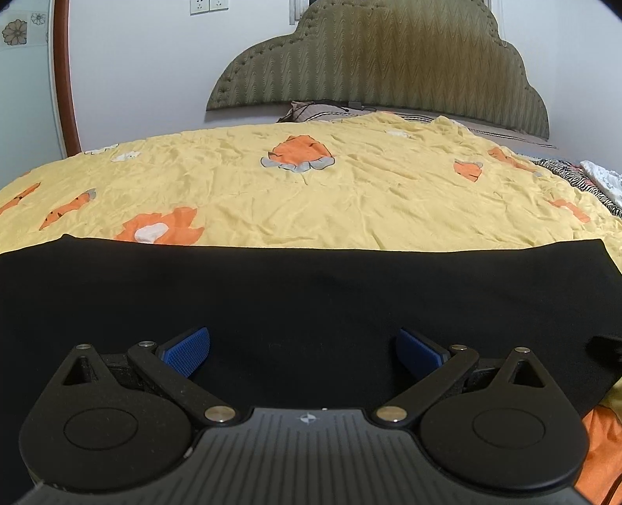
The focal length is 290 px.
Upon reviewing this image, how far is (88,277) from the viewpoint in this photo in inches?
6.08

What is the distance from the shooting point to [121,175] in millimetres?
370

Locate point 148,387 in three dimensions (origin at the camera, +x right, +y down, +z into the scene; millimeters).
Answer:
(-50, 42, 73)

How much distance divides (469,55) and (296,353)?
170.0cm

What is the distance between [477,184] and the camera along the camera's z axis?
1.123 feet

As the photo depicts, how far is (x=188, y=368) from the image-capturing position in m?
0.11

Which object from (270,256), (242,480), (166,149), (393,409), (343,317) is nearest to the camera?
(242,480)

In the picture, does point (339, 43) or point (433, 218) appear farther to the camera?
point (339, 43)

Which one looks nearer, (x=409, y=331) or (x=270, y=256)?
(x=409, y=331)

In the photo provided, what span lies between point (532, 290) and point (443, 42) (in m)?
1.50

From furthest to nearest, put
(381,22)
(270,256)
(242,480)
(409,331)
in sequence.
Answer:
(381,22)
(270,256)
(409,331)
(242,480)

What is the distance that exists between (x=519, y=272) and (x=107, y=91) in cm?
159.1

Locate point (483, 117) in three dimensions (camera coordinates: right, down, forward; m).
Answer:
(0.986, -0.780, 1.335)

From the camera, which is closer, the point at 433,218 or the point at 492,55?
the point at 433,218

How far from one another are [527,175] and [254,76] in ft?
3.62

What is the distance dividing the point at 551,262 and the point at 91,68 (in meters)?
1.69

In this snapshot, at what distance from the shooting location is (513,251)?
20.1 centimetres

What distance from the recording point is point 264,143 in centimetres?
46.9

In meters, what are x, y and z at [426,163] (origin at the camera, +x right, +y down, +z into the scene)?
(0.170, -0.132, 0.395)

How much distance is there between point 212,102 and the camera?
3.662 ft

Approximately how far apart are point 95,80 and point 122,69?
0.17 metres

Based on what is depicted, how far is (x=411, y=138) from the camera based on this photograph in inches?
21.12

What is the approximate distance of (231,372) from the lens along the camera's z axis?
4.86 inches
